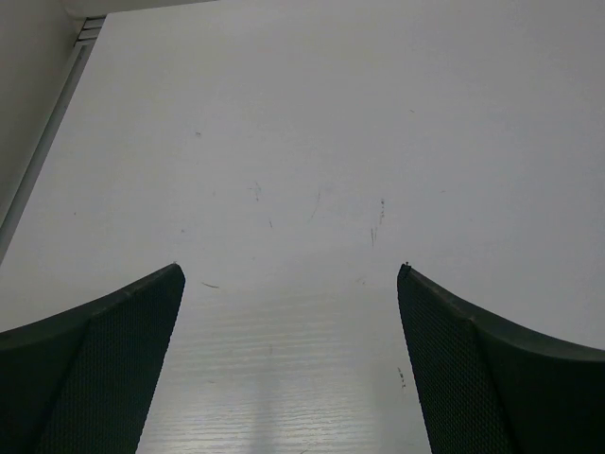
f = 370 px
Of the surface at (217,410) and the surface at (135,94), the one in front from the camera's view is the surface at (217,410).
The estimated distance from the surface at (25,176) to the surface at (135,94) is 14.3 cm.
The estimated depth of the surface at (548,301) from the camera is 24.9 cm.
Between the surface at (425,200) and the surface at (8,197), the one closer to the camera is the surface at (425,200).
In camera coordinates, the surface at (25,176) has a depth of 38.3 cm.
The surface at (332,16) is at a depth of 47.5 cm.
